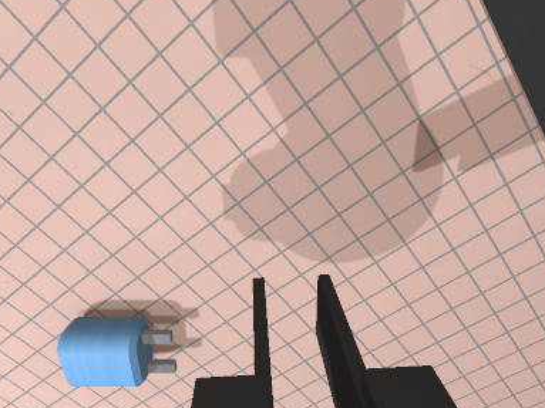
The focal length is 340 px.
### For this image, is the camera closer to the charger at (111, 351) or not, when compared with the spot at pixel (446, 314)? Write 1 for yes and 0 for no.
1

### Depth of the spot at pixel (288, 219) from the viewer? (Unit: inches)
I'd estimate 6.7 in.

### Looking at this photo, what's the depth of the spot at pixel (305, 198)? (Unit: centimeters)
The spot at pixel (305, 198) sits about 16.5 cm away.

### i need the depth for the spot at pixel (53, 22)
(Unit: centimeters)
Roughly 13.3 cm from the viewpoint.

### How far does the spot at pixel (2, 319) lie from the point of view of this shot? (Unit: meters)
0.192 m.

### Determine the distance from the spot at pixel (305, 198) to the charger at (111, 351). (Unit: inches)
Straight line: 4.9 in.

